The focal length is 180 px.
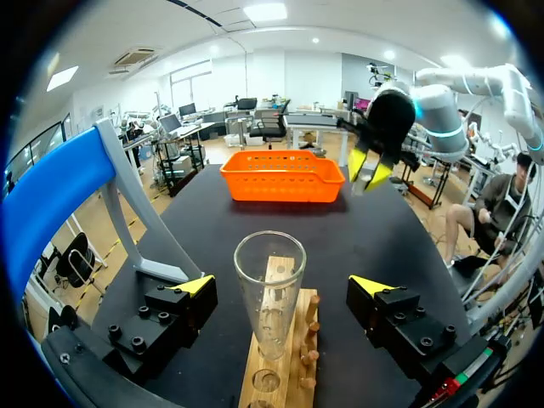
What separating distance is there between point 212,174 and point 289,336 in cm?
55.7

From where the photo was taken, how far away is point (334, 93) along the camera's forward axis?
13.316 ft

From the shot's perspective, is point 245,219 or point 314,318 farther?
point 245,219

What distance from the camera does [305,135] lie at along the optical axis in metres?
3.377

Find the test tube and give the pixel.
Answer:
(270, 256)

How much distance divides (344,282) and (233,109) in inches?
171.37

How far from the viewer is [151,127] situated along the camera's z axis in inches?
81.14

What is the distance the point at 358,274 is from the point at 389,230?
15.4 centimetres

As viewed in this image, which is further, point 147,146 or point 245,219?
point 147,146

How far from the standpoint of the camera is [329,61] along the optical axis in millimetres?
3513

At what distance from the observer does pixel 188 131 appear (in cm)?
163.8

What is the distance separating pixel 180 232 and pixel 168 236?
176mm

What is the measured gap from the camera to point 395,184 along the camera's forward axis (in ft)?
6.437

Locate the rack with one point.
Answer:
[265,387]

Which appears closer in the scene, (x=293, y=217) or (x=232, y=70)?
(x=293, y=217)

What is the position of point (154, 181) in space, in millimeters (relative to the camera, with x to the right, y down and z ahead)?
(-2071, -516, 2399)

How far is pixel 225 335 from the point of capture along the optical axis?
7.75 inches

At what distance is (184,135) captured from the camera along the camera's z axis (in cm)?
157.3

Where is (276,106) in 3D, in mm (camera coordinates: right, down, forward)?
(-87, -2246, 3346)
